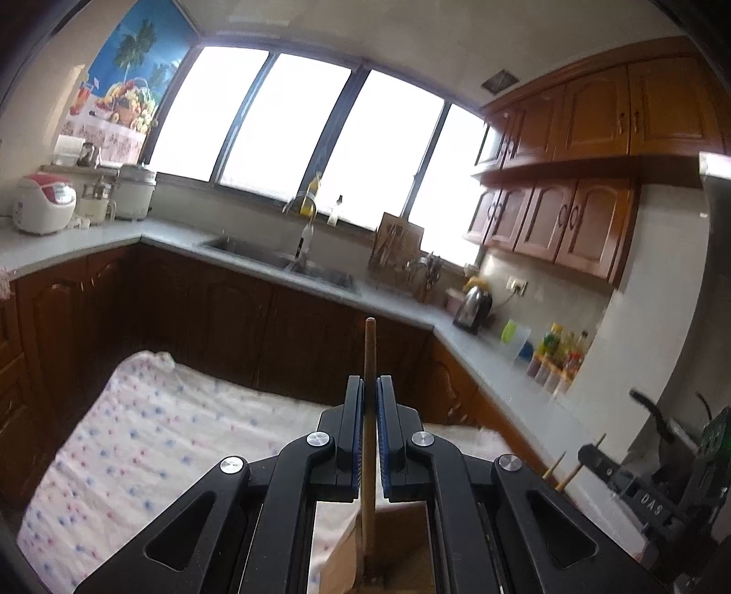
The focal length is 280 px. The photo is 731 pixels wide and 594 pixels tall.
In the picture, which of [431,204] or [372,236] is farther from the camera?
[431,204]

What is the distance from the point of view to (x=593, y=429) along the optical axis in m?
0.61

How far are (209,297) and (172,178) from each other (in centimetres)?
109.8

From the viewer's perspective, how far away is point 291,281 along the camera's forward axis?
108.2cm

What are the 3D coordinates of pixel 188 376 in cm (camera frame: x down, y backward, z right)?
(10.2, -37.9, -29.4)

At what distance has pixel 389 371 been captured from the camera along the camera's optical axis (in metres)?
1.29

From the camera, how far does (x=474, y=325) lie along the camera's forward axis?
1327mm

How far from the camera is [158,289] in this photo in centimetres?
97.9

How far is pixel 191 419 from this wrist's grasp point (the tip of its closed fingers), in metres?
0.33

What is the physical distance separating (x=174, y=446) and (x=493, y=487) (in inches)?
14.20

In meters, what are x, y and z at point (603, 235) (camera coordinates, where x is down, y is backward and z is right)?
(-0.281, -0.730, 0.848)

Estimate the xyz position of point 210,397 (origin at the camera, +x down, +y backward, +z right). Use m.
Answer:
(0.130, -0.366, -0.245)

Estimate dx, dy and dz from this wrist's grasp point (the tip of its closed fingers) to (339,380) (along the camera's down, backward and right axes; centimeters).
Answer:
(27.6, -113.0, -14.0)

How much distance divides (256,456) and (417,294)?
1.40 m

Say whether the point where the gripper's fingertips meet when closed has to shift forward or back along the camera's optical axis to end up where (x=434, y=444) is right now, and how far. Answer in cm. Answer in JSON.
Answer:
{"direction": "back", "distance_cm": 5.7}

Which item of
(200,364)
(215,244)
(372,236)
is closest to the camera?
(200,364)

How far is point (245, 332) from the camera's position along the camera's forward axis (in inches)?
43.94

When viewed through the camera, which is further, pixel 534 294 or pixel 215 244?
pixel 534 294

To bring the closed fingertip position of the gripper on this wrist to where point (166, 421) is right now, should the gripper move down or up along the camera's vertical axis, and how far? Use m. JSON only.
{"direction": "down", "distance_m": 0.111}

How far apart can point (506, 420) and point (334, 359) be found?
2.536 feet

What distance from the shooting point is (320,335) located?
1.18m

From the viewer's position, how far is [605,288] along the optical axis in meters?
0.92

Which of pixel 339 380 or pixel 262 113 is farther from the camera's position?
pixel 262 113

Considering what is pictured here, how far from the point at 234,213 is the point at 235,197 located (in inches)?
4.04

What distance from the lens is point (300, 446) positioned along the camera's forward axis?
73 mm

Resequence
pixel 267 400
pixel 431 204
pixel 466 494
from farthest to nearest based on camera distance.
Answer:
pixel 431 204 > pixel 267 400 > pixel 466 494

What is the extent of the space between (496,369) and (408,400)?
48.7cm
